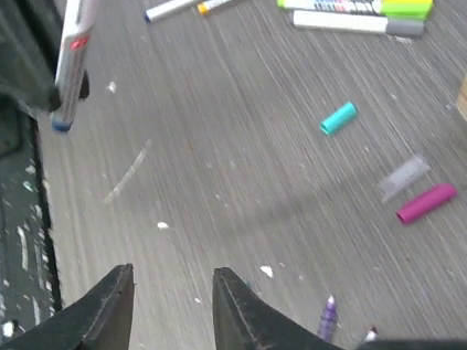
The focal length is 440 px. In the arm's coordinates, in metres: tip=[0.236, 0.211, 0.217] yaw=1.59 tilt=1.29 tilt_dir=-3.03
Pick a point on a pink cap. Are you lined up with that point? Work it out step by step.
Pink cap: at (441, 193)
Where the gripper would land, going straight down: (260, 347)
Gap right in the image: about 0.143 m
Gap up in the image: about 0.101 m
Image right, in the arm's axes = (cos(yaw), sin(yaw)) = (cos(1.59), sin(1.59)) = (-0.019, 1.000)
Image up, in the arm's axes = (-sin(yaw), cos(yaw)) = (-1.000, -0.019)
Move = gap right * image right + gap up * image up = 0.143 * (-0.019, 1.000) + 0.101 * (-1.000, -0.019) = (-0.104, 0.141) m
Goal = tip + move = (0.236, 0.211) + (-0.104, 0.141) = (0.132, 0.352) m
Length of the move = sqrt((-0.104)^2 + 0.141^2) = 0.175 m
Lined up (within 0.02 m)? 0.175 >= 0.02, so no
